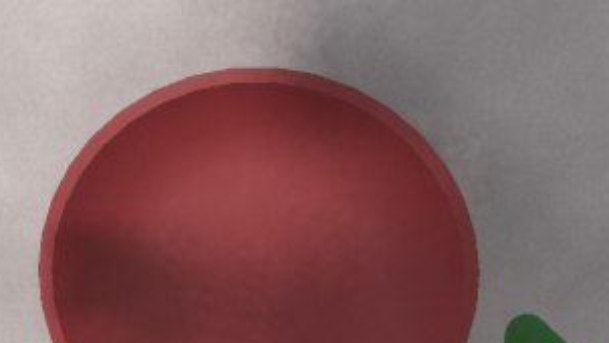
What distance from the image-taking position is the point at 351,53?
0.148 metres

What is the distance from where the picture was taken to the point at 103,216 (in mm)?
142

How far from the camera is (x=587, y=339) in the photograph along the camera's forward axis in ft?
0.556

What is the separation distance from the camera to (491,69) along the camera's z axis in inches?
5.96

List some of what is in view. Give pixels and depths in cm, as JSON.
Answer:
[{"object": "bowl", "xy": [259, 271], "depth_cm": 15.4}]

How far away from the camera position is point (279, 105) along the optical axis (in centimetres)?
13.8

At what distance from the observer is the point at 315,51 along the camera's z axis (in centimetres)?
14.7

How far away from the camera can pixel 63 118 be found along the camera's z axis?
146mm
